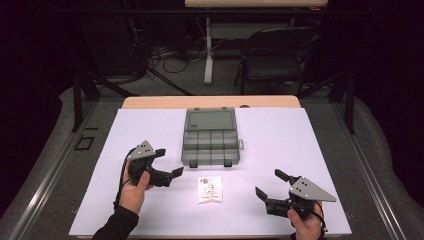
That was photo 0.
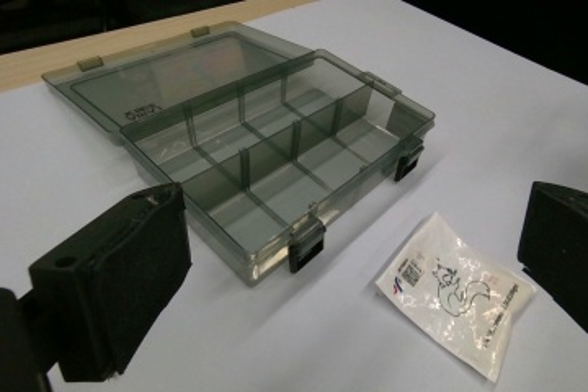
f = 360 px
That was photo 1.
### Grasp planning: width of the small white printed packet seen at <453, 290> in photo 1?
About 8.2 cm

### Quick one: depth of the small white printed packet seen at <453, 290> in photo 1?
About 23.0 cm

